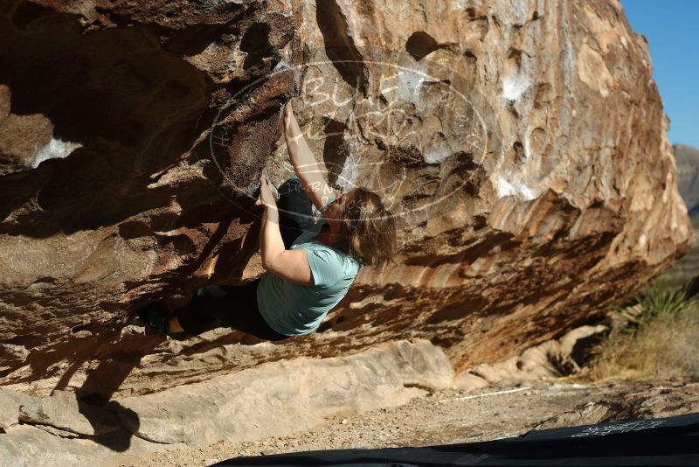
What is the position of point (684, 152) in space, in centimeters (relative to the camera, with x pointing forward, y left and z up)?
(3812, -1544, 372)

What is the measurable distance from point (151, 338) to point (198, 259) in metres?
0.59

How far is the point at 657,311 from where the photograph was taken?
25.7 ft

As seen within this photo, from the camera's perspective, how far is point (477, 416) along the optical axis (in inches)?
209

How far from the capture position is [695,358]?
711cm

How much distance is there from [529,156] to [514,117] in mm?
349

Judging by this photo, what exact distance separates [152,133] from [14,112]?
0.44 m

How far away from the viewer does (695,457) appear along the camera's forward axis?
8.68ft

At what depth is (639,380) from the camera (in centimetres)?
662

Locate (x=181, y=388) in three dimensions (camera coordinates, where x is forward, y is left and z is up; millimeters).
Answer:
(4320, 878, -810)

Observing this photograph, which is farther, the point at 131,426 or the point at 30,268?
the point at 131,426

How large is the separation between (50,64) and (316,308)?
1.31 meters

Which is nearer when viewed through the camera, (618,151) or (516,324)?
(618,151)

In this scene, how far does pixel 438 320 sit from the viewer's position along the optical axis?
5594mm

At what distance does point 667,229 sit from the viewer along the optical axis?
7.30 m

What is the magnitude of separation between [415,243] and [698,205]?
33.9 metres

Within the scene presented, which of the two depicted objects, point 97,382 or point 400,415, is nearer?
point 97,382

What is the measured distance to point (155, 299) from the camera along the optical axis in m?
3.55

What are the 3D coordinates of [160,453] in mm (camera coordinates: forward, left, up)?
(3977, 909, -1056)

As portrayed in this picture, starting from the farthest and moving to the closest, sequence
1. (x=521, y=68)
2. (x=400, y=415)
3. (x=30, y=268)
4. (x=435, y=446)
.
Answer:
(x=400, y=415) → (x=521, y=68) → (x=435, y=446) → (x=30, y=268)

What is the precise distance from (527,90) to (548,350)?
384 cm

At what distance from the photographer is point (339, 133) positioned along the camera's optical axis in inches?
139

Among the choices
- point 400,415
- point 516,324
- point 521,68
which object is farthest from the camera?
point 516,324
